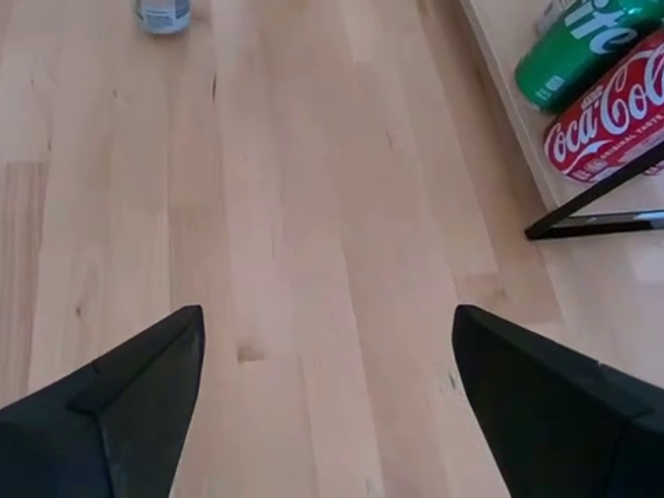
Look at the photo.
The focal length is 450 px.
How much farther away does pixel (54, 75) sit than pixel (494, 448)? about 28.0 cm
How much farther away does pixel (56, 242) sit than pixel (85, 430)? about 26.9 cm
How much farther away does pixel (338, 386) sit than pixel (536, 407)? about 25.5 cm
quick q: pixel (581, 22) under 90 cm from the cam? yes
